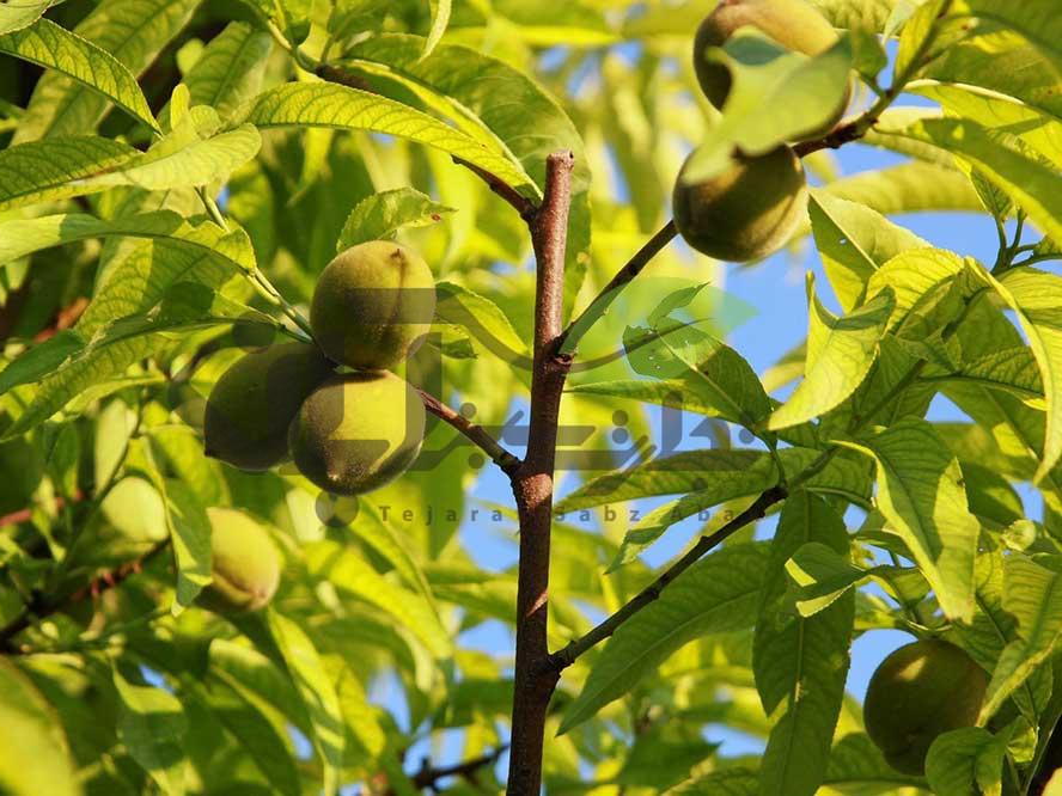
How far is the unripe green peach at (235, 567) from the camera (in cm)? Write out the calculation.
Edge pixels: (238, 510), (238, 614)
Physical span ≈ 16.4 cm
Span in the image = 614 - 510 = 104 px
Focal length ≈ 1380 px
Distance from the camera = focal length * physical span / span in the image = 1380 * 16.4 / 104 = 217.6 cm
